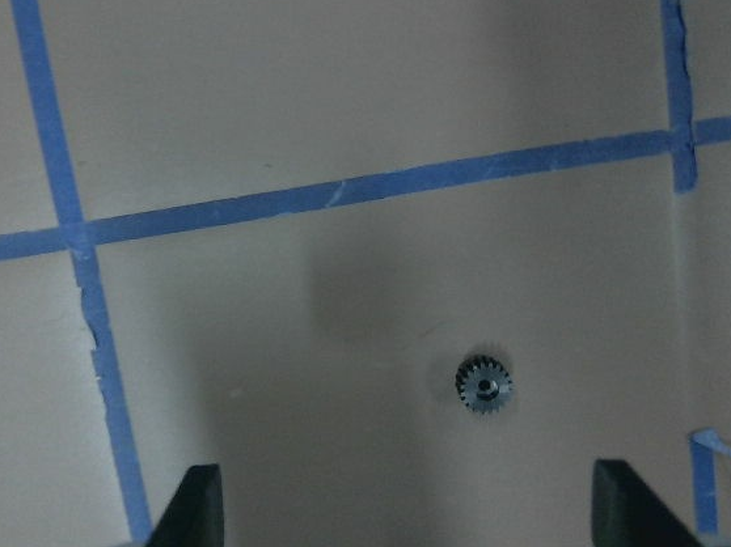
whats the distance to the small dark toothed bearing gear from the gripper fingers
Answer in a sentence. The distance separating the small dark toothed bearing gear from the fingertips is 3.8 in.
